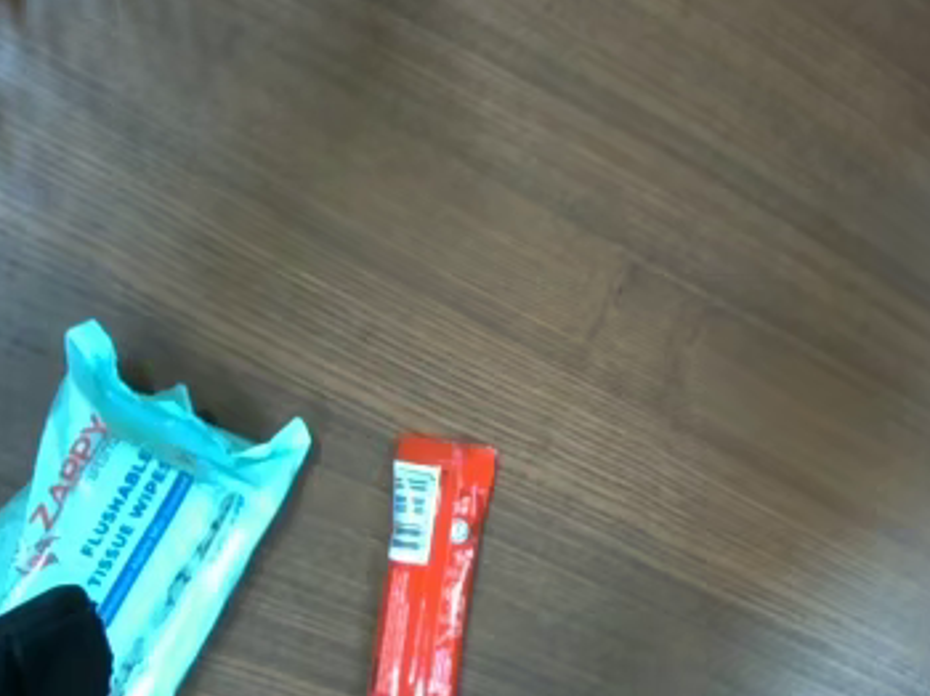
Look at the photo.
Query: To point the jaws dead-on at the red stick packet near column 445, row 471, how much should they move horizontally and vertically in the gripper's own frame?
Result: 0.032 metres left, then 0.102 metres down
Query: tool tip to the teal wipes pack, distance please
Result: 0.185 metres
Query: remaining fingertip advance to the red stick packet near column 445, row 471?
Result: 0.174 metres
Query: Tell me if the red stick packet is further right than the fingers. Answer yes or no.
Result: no
